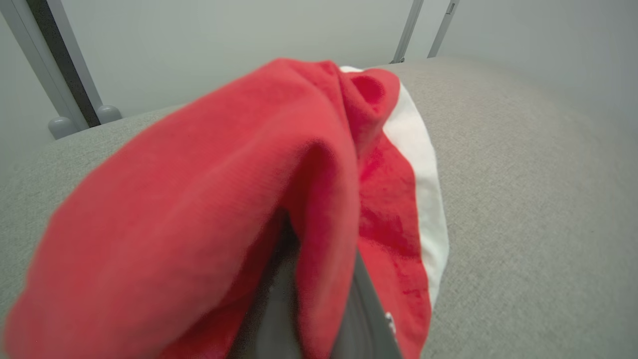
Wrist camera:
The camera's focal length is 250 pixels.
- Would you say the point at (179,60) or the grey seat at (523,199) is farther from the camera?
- It's the point at (179,60).
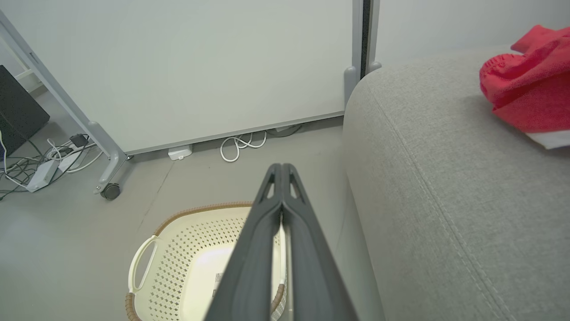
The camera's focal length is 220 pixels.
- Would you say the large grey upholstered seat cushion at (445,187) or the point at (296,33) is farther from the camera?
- It's the point at (296,33).
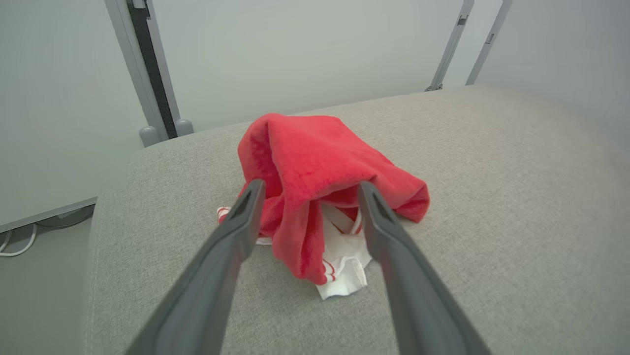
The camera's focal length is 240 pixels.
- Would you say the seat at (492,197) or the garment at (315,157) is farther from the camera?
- It's the seat.
